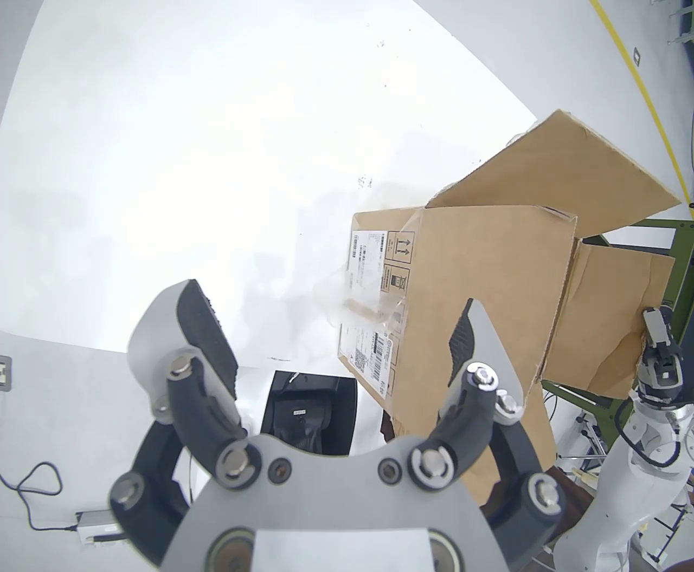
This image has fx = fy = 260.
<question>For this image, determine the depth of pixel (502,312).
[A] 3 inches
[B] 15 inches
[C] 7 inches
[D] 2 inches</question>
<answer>[C] 7 inches</answer>
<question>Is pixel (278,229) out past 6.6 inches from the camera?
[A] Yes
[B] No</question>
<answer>[A] Yes</answer>
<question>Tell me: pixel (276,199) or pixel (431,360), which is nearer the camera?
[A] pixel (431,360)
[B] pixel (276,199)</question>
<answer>[A] pixel (431,360)</answer>
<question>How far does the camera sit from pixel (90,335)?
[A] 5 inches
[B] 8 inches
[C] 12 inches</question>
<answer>[C] 12 inches</answer>
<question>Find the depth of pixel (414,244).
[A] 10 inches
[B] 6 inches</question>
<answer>[A] 10 inches</answer>
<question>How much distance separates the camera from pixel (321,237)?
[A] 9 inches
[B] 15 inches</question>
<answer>[B] 15 inches</answer>
